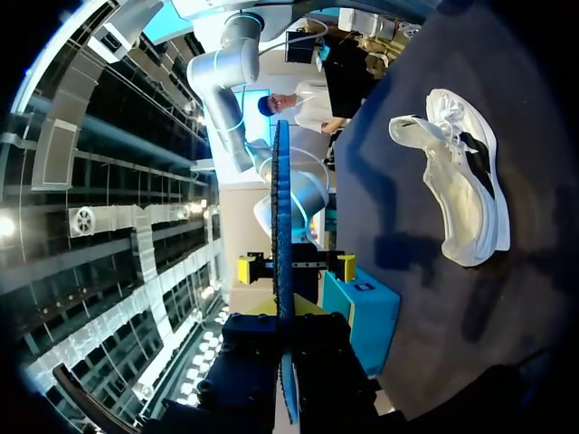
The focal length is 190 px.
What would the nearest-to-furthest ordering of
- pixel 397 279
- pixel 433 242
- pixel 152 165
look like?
pixel 433 242 < pixel 397 279 < pixel 152 165

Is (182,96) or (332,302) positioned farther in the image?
(182,96)

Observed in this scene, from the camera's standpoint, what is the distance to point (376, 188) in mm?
574

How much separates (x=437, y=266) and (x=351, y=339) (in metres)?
0.279

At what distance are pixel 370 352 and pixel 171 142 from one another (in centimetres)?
646.5

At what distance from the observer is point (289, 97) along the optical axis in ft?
4.463

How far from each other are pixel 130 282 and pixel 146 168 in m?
3.027

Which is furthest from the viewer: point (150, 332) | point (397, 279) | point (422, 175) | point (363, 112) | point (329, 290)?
point (150, 332)

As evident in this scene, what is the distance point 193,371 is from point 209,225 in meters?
5.121

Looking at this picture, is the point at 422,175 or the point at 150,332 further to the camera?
the point at 150,332

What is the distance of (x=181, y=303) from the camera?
16.617 feet

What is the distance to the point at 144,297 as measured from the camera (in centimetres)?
329.0

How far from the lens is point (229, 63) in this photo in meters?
0.325

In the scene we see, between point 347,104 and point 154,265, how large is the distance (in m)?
5.075

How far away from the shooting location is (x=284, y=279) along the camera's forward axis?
0.267 ft

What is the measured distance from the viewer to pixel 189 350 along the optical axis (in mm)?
4476

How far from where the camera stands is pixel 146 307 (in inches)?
128.89

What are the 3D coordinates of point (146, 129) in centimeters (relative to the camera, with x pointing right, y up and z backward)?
(-378.7, 245.0, -362.6)

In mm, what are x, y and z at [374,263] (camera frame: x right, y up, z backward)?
(294, -144, -597)

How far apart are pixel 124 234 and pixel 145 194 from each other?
4.245 ft

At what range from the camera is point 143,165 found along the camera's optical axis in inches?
157.80

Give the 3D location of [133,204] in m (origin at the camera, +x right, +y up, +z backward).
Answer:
(-3.614, 0.389, -3.394)

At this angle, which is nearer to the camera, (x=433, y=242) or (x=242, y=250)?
(x=433, y=242)
